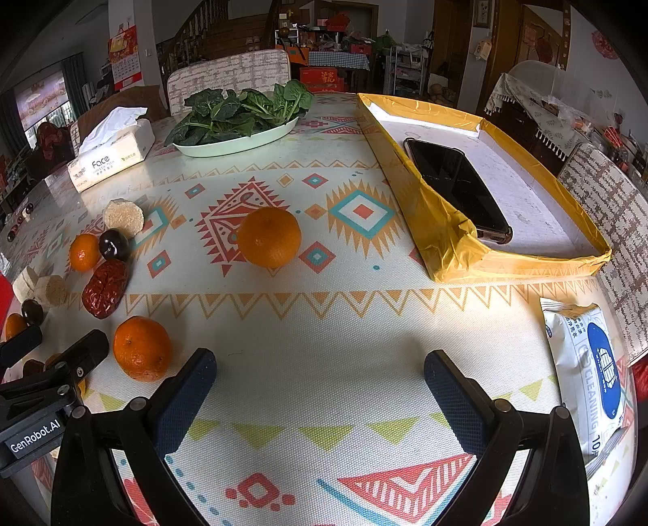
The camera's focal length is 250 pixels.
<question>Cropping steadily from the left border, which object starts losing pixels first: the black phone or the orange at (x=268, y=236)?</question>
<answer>The orange</answer>
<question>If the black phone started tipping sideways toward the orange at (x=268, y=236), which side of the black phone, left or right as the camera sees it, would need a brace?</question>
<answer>Left</answer>
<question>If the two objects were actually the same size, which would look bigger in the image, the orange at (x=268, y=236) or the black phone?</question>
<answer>The orange</answer>
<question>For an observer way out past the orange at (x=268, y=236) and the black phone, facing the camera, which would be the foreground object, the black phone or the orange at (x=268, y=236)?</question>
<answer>The black phone</answer>
